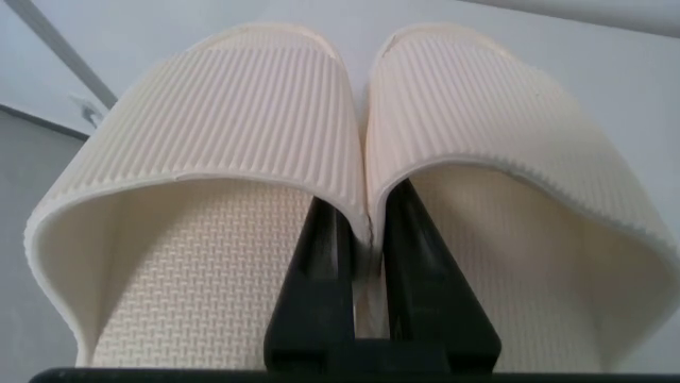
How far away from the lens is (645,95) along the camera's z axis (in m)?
0.329

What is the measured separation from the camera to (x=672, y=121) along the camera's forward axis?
33.5 centimetres

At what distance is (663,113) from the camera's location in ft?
1.095

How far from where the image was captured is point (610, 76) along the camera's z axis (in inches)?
12.91

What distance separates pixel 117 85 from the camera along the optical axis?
70.1cm

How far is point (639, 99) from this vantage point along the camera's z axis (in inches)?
13.16

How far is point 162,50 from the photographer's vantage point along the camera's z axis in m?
0.553
